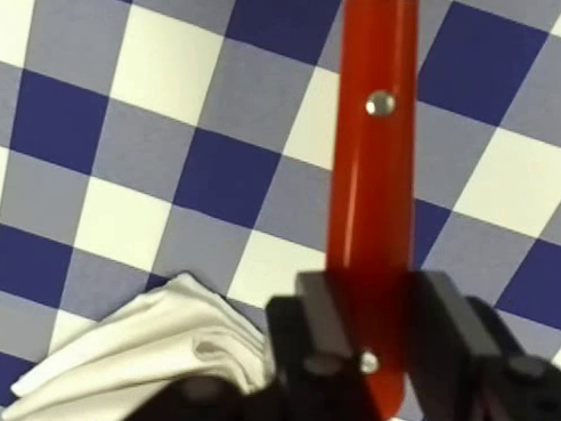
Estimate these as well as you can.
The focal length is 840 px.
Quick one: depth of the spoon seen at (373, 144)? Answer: 16.2 centimeters
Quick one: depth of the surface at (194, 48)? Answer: 35.4 centimeters
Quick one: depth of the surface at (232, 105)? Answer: 36.7 centimeters
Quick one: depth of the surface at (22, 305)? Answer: 43.8 centimeters
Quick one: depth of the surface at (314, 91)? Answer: 36.1 centimeters
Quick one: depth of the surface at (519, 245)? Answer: 39.4 centimeters
